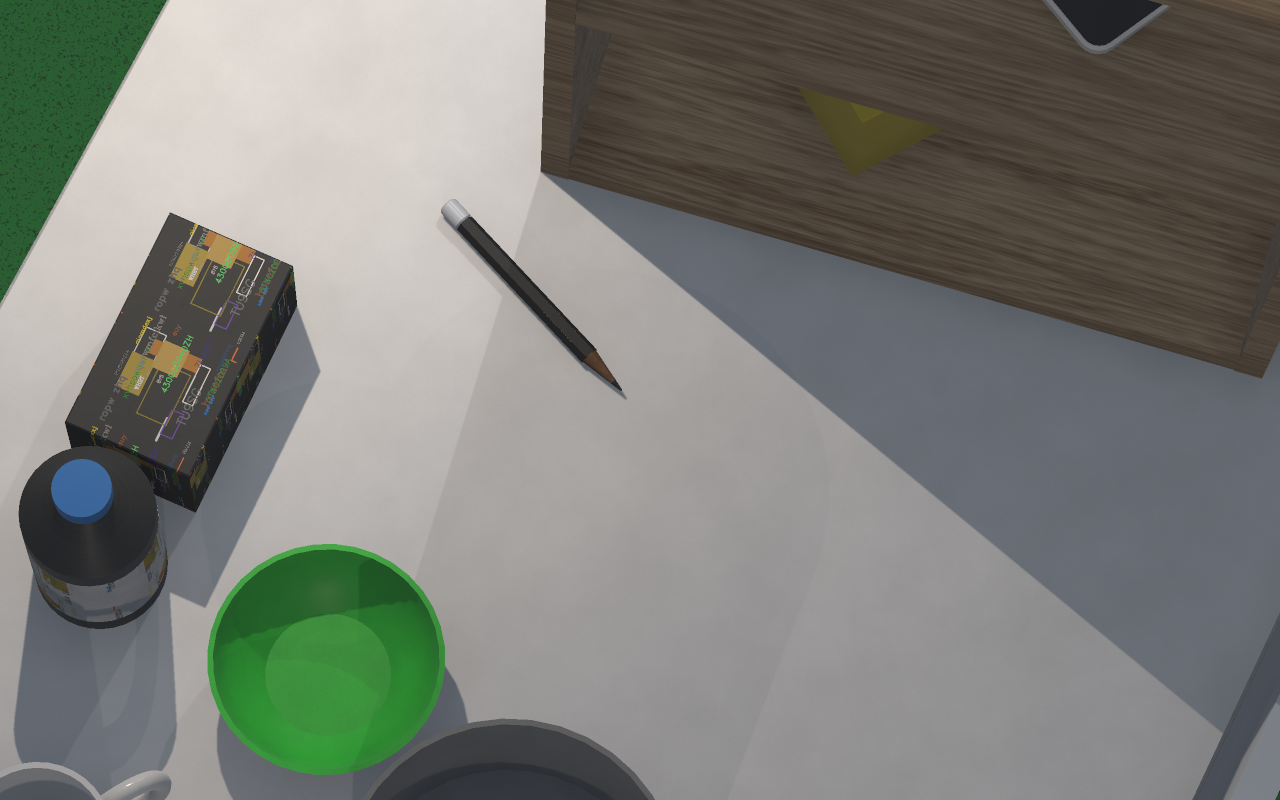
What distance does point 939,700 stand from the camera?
2.843 meters

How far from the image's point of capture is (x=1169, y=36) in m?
2.685

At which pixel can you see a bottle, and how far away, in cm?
(94, 537), 272.9 cm

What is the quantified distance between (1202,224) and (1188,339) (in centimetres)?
6.5

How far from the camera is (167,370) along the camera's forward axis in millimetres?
2810

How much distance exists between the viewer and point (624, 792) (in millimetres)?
2766

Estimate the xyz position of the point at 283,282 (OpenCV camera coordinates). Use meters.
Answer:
(-0.184, -0.061, 2.826)

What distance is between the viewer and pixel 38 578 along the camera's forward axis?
2801mm

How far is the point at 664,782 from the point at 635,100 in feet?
1.210

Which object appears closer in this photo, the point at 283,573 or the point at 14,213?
the point at 283,573

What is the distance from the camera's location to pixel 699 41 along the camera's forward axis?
2.678 m

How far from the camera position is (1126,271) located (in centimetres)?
289.7

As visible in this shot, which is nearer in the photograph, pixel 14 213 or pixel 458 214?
pixel 458 214

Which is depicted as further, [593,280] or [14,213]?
[14,213]

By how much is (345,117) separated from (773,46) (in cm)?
33.4

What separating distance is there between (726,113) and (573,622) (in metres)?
0.288

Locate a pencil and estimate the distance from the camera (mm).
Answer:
(526, 288), 2891 mm

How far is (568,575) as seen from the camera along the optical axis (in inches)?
112.48

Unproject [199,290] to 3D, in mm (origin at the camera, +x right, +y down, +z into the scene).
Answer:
(-227, -56, 2823)
